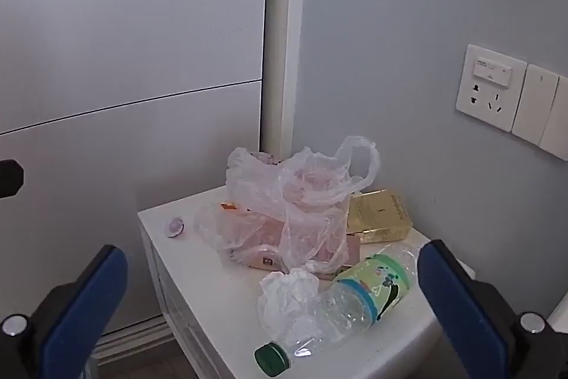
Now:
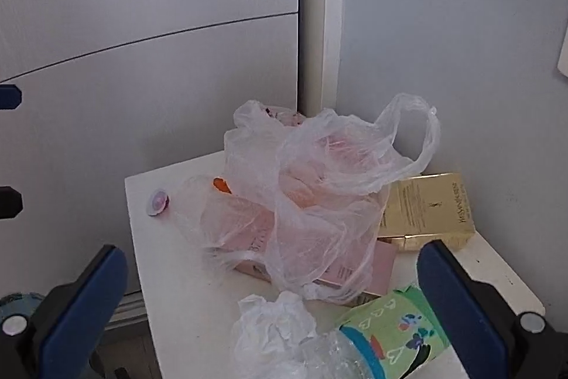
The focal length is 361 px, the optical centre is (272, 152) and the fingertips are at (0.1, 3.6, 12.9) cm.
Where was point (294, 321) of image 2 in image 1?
[303, 287]
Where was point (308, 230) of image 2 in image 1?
[307, 222]
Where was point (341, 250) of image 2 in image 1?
[326, 237]
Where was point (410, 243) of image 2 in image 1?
[368, 236]
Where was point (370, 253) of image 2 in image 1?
[344, 240]
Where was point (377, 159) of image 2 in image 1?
[339, 180]
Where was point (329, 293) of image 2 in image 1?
[322, 266]
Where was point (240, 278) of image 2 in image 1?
[254, 272]
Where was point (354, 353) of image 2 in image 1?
[351, 292]
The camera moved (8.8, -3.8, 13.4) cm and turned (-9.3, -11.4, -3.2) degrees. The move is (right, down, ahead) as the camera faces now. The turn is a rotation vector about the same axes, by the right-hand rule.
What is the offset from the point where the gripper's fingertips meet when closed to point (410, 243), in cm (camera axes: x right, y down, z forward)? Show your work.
In image 1: (368, 236)
Lens distortion: significant, but it mostly cancels in the depth
Without the rotation = (368, 236) rotated by (9.3, 11.4, 3.2) degrees = (443, 187)
Disparity in y = 187 − 243 = -56 px
Pixels from centre = 187 − 152 = 35 px
Depth = (focal length × move down − pixels from centre × move ahead) / disparity = (361 × (-3.8) − 35 × 13.4) / (-56) = (-1371.8 − 469) / (-56) = -1840.8 / (-56) = 32.9 cm
Right of the camera ≈ 13.6 cm
Down from the camera ≈ 9.0 cm
From the fingertips = (right, down, depth) − fingertips = (13.6, 9.0, 32.9) − (0.1, 3.6, 12.9) = (13.5, 5.4, 20.0) cm
Between the fingers? no
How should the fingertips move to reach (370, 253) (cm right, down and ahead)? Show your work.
In image 1: (344, 240)
Lens distortion: small
Without the rotation = (344, 240) rotated by (9.3, 11.4, 3.2) degrees = (416, 189)
Disparity in y = 189 − 253 = -64 px
Pixels from centre = 189 − 152 = 37 px
Depth = (focal length × move down − pixels from centre × move ahead) / disparity = (361 × (-3.8) − 37 × 13.4) / (-64) = (-1371.8 − 495.8) / (-64) = -1867.6 / (-64) = 29.2 cm
Right of the camera ≈ 8.4 cm
Down from the camera ≈ 8.7 cm
From the fingertips = (right, down, depth) − fingertips = (8.4, 8.7, 29.2) − (0.1, 3.6, 12.9) = (8.3, 5.1, 16.3) cm
Between the fingers? no
